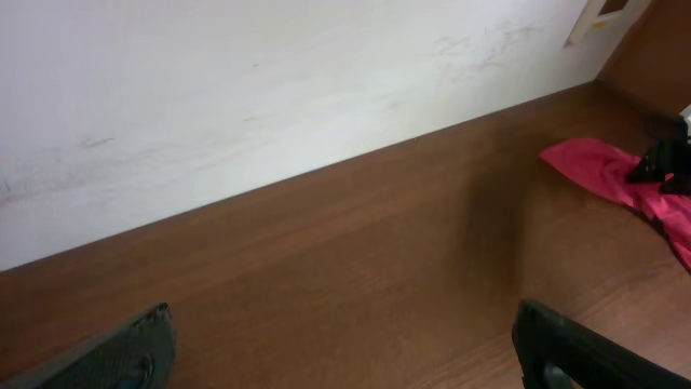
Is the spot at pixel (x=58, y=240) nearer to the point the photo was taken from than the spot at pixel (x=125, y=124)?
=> nope
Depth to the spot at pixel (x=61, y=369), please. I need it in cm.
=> ~6.1 cm
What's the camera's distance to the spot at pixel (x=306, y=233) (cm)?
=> ~55.8 cm
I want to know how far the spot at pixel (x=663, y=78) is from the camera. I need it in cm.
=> ~79.5 cm
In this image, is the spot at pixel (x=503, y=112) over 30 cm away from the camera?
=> yep
